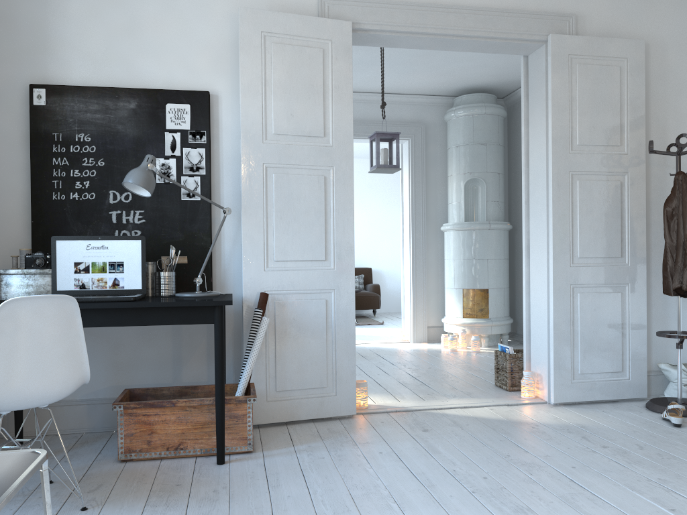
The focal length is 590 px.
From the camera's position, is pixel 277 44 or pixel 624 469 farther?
pixel 277 44

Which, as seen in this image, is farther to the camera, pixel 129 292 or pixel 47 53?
pixel 47 53

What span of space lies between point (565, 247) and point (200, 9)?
2.63 m

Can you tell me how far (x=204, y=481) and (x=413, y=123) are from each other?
5.12 m

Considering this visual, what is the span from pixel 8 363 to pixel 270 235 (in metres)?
1.59

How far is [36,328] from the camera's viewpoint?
82.0 inches

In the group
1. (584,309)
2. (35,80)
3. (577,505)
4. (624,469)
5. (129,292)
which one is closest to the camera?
(577,505)

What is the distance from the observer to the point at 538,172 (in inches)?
155

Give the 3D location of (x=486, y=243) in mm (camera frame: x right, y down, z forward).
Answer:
(1519, -262, 6310)

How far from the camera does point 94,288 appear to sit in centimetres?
296

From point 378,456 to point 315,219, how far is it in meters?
1.37

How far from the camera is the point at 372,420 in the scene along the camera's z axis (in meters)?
3.49

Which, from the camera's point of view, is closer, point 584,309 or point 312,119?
point 312,119

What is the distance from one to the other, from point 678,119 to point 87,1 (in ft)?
12.4

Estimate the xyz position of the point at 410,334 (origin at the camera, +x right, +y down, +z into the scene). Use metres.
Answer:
(0.77, 0.76, 6.81)

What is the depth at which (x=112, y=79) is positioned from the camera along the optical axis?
3.34 metres

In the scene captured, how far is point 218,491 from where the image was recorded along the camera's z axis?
241 cm

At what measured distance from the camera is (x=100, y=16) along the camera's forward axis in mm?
3321

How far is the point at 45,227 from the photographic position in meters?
3.22

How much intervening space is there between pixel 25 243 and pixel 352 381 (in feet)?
6.52

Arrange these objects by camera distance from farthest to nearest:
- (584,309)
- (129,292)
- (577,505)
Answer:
1. (584,309)
2. (129,292)
3. (577,505)

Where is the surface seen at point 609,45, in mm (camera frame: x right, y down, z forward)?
(1703, -1429, 3808)

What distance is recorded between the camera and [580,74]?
12.4 feet
